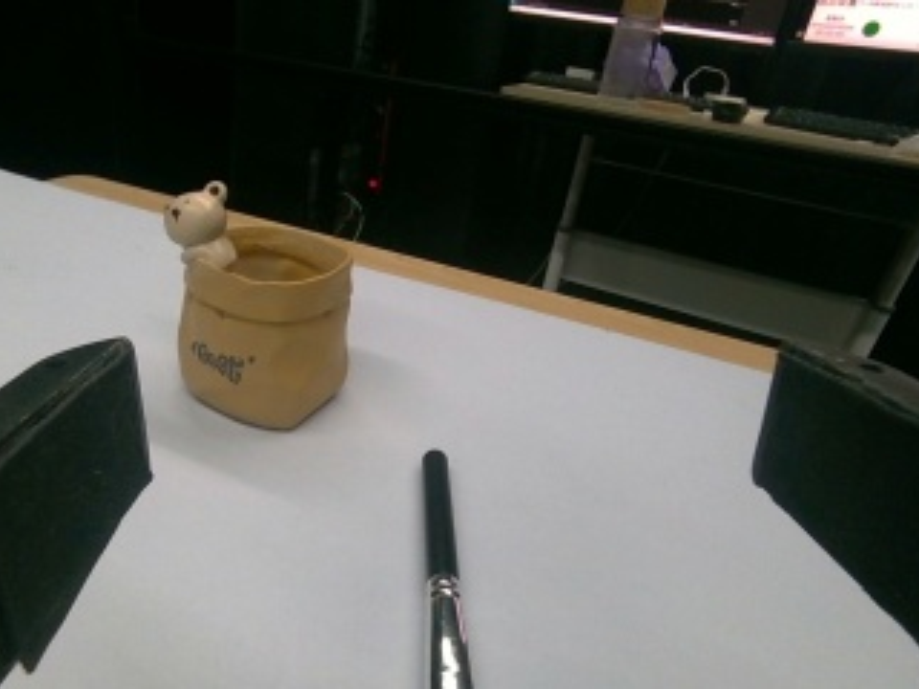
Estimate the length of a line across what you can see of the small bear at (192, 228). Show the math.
Actual size ≈ 2.4 cm
Edge pixels: (168, 233), (225, 223)
Apparent size = √((225 − 168)² + (233 − 223)²) = 58 px
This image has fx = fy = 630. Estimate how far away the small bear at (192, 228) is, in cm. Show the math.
Depth = focal length × actual size ÷ apparent size = 630 × 2.4 ÷ 58 = 26.1 cm
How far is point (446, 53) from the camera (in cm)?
159.7
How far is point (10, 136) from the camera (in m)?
1.297
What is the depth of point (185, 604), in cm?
20.9
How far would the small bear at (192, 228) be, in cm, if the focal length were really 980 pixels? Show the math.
Depth = focal length × actual size ÷ apparent size = 980 × 2.4 ÷ 58 = 40.6 cm
